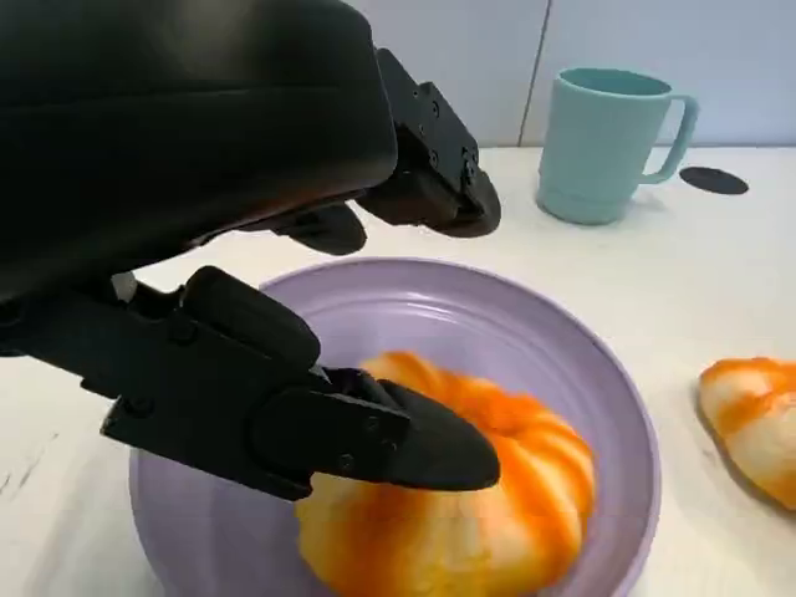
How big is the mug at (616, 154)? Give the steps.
Real size ≈ 10.2 cm
Edges: (605, 222), (630, 73)
Apparent size = √((630 − 605)² + (222 − 73)²) = 151 px
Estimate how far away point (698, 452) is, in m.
0.21
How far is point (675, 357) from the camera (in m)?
0.25
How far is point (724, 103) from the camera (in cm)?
46.5
